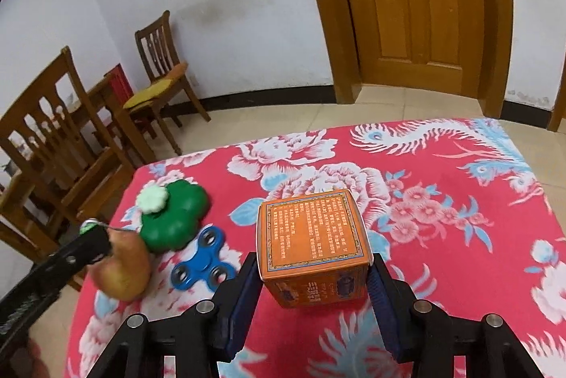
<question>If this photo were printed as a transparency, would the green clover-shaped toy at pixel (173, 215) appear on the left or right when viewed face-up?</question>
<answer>Left.</answer>
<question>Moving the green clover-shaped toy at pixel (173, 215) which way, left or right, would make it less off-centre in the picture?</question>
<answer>Right.</answer>
